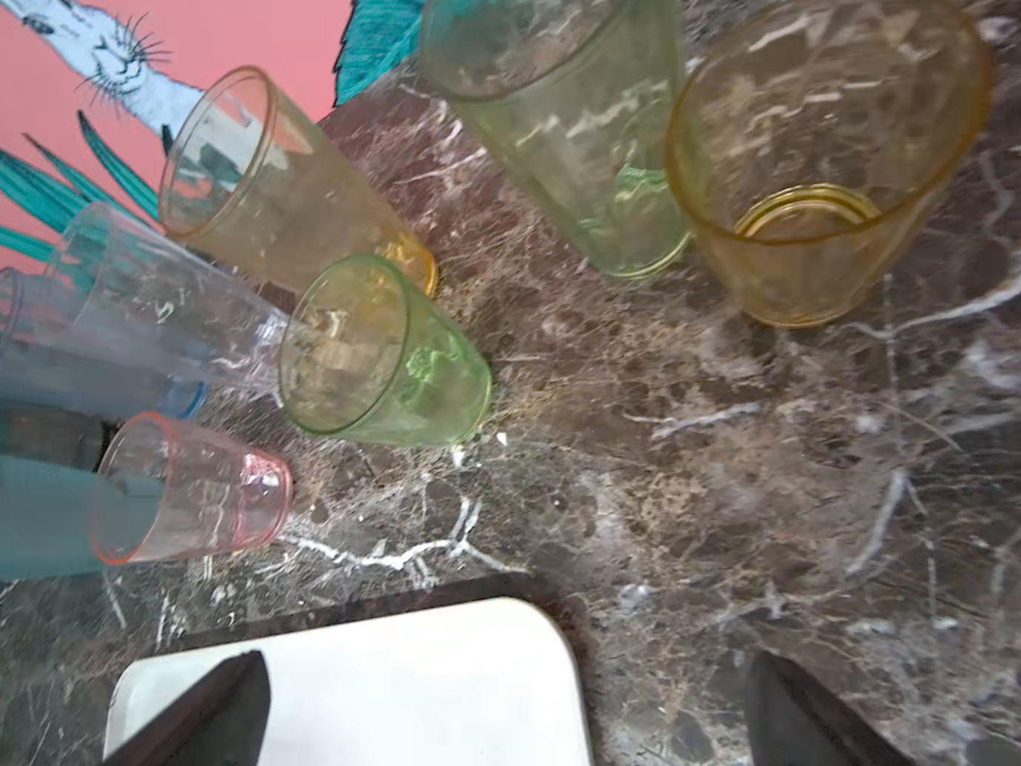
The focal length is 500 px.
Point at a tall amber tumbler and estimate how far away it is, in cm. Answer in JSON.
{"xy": [829, 114], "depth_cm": 18.8}
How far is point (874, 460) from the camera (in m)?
0.20
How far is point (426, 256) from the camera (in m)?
0.33
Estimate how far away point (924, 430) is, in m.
0.19
